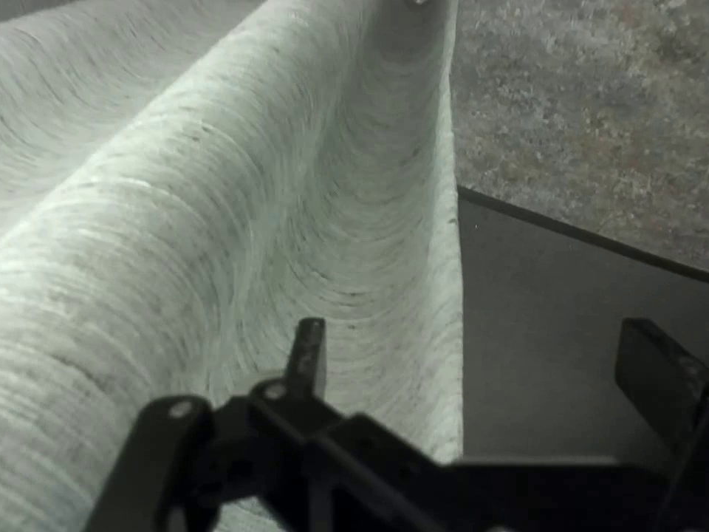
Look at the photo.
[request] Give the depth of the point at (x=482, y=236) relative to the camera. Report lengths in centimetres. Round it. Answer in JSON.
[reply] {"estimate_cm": 160}
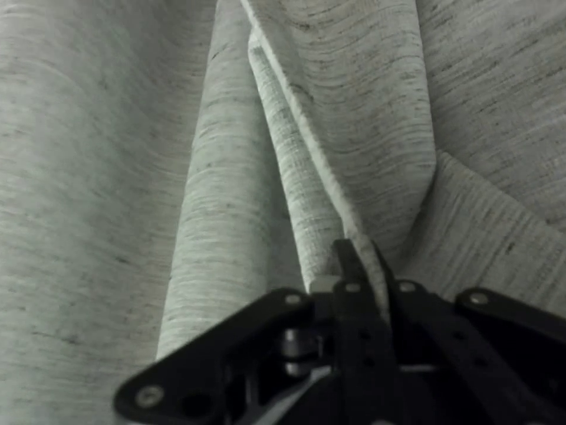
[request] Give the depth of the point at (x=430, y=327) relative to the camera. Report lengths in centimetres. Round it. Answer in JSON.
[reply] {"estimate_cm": 10}
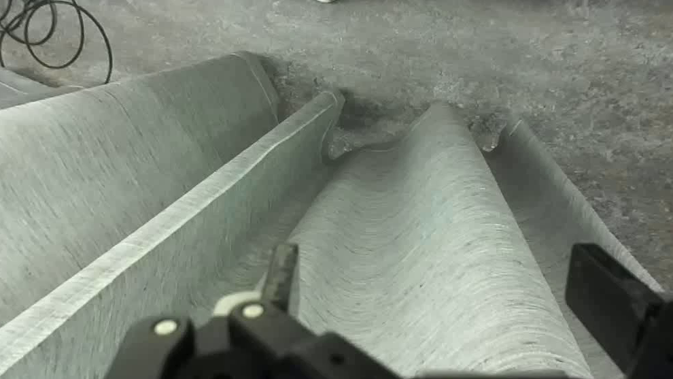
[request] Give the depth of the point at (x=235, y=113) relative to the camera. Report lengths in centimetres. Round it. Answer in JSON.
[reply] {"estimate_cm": 110}
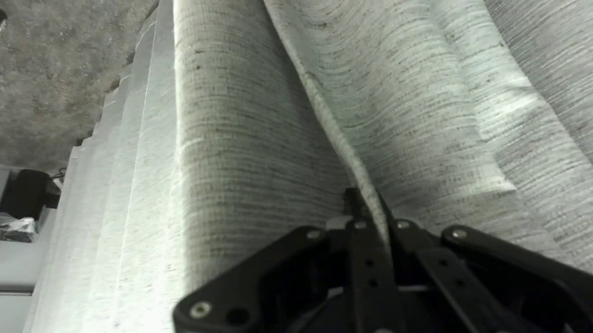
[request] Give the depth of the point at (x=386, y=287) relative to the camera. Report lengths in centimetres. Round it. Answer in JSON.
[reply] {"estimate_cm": 9}
